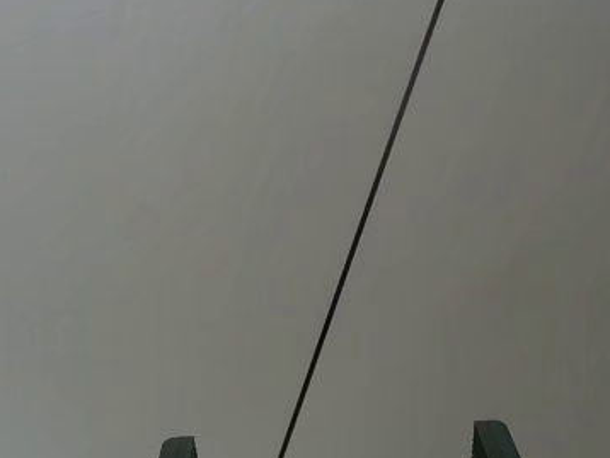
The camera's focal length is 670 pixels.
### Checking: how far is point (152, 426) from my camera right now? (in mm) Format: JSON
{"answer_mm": 488}

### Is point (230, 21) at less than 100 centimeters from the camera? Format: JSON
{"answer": true}

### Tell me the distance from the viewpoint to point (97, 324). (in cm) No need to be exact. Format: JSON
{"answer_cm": 48}

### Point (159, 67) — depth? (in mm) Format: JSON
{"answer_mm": 450}

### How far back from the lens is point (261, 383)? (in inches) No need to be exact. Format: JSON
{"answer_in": 19}

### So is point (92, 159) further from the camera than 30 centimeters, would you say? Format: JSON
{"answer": true}

